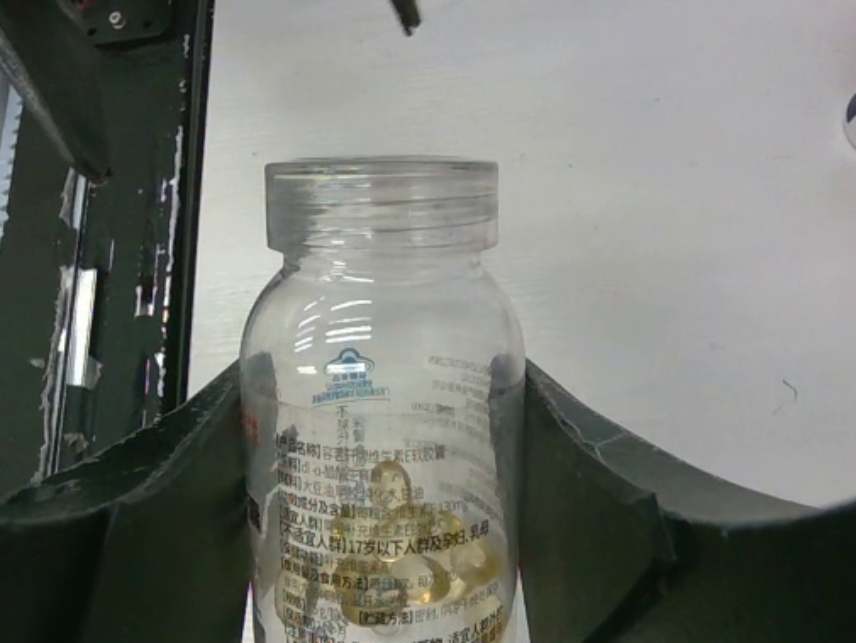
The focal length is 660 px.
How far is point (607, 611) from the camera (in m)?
0.08
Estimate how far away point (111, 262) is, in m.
0.39
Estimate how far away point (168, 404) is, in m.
0.36
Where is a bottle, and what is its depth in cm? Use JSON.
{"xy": [382, 348], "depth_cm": 9.9}
